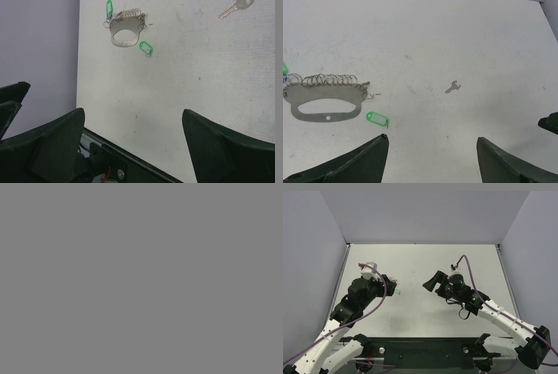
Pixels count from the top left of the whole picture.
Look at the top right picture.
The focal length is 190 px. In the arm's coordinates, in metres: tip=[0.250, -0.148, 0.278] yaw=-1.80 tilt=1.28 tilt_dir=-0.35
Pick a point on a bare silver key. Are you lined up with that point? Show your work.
Bare silver key: at (452, 87)
Spot straight below the gripper: (387, 171)
Offset right in the picture ~ 0.144 m
Offset up in the picture ~ 0.220 m
Picture right, in the arm's axes = (cos(yaw), sin(yaw)) = (cos(-1.80), sin(-1.80)) = (-0.227, -0.974)
Picture up, in the arm's axes = (-sin(yaw), cos(yaw)) = (0.974, -0.227)
Move = offset right * picture right + offset up * picture up = 0.144 * (-0.227, -0.974) + 0.220 * (0.974, -0.227) = (0.182, -0.190) m
Goal = tip + move = (0.250, -0.148) + (0.182, -0.190) = (0.432, -0.338) m
Distance to move = sqrt(0.182**2 + (-0.190)**2) = 0.263 m
Lined up (within 0.02 m)? 0.263 >= 0.02, so no
